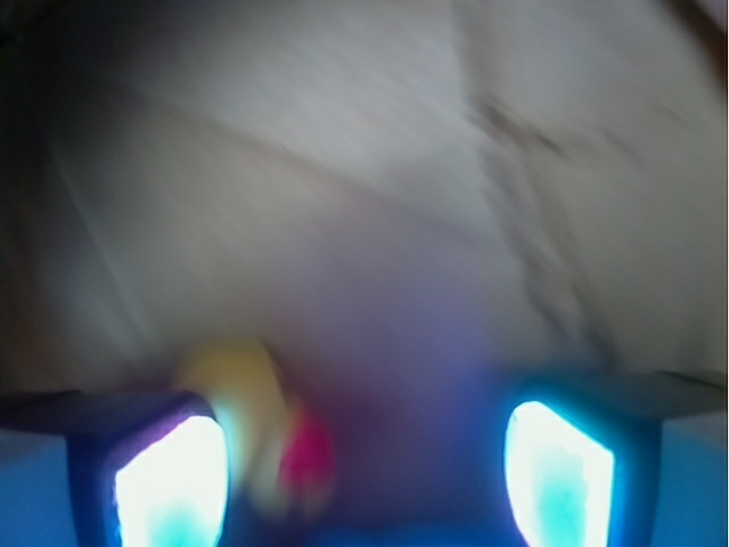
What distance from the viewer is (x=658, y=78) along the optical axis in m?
0.063

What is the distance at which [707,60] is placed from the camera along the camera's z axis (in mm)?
61

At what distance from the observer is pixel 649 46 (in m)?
0.062

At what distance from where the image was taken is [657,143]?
0.065 meters

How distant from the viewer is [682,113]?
0.208 feet

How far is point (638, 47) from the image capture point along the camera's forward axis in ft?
0.205

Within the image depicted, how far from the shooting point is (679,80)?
0.205ft

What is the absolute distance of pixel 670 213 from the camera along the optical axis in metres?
0.067
